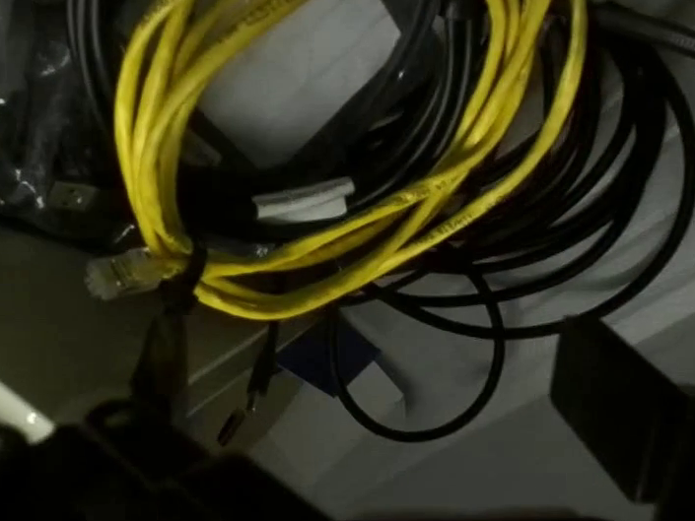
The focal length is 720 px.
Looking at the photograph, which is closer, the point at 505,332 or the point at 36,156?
the point at 36,156

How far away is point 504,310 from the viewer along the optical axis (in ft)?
1.168

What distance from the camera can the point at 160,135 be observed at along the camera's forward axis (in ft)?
0.725

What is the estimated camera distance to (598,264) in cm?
33.8

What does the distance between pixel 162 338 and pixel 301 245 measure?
118 mm

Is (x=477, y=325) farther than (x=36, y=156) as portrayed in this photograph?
Yes

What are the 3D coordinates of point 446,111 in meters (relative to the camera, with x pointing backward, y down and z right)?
(-0.257, -0.051, 0.033)

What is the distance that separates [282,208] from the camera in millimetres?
250

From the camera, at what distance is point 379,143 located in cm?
27.4

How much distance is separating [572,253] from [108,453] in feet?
0.884

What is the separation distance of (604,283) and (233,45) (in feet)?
0.679

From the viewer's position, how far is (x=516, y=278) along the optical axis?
0.342 meters

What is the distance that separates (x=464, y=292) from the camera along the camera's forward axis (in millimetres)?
351

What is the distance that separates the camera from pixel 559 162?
0.296 metres

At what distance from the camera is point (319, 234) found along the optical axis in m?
0.250

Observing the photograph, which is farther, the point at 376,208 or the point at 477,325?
the point at 477,325

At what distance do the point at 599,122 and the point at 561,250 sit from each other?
53 millimetres

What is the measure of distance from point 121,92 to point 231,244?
6.7cm

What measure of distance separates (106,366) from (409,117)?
0.455ft

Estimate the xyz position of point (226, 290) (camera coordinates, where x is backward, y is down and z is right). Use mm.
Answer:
(-255, 11, -43)

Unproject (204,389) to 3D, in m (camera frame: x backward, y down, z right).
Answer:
(-0.253, 0.046, -0.051)
